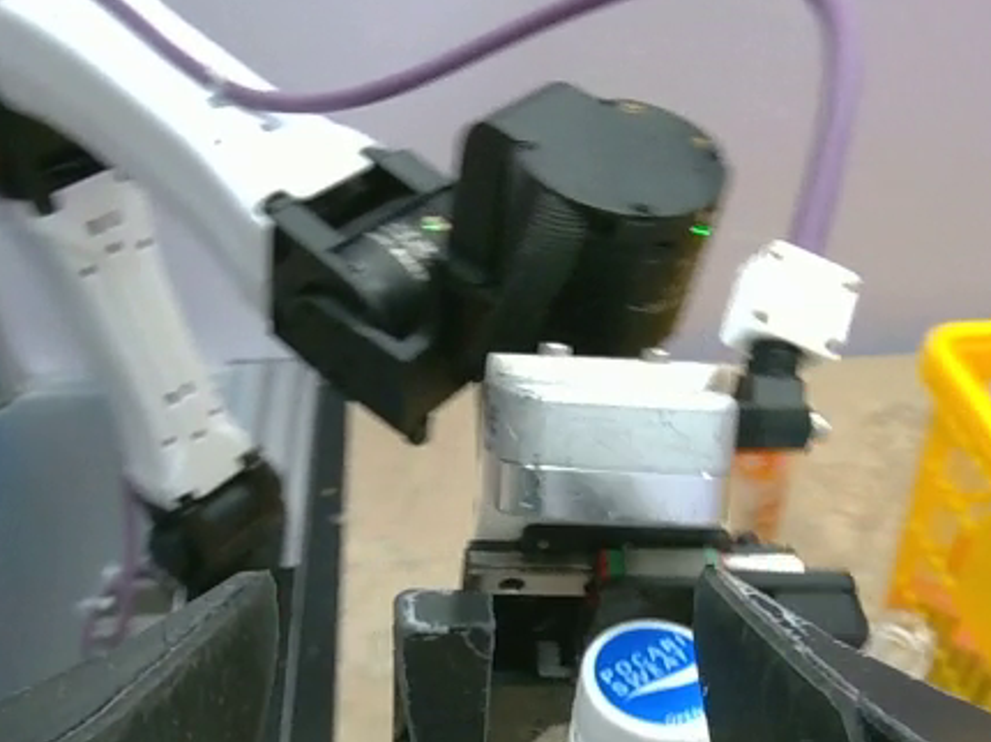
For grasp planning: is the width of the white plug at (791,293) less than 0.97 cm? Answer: nope
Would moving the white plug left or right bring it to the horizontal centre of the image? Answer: left
